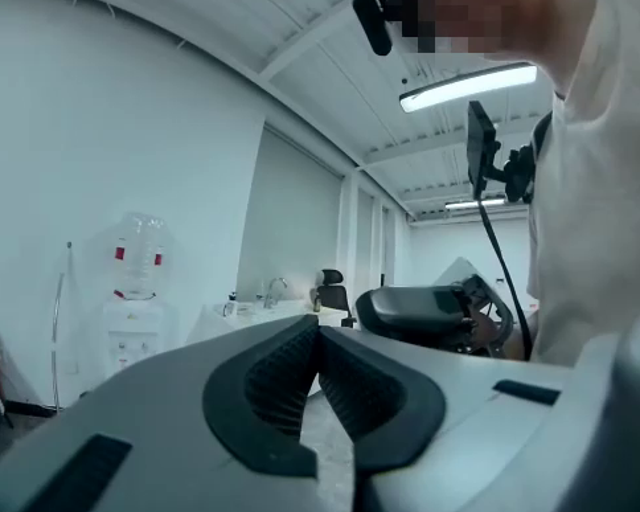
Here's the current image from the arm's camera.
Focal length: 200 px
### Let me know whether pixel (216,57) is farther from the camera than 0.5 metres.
Yep.

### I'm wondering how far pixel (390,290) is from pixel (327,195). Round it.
Roughly 2.6 metres in a straight line.

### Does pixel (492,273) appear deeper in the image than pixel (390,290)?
Yep.

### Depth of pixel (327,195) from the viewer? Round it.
Around 2.6 metres.

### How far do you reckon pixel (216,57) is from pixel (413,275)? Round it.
roughly 5.1 metres

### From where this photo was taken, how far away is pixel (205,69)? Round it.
The camera is 1.1 metres from pixel (205,69).

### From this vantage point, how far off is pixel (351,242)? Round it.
Its depth is about 2.8 metres.

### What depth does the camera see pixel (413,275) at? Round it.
Around 4.6 metres.

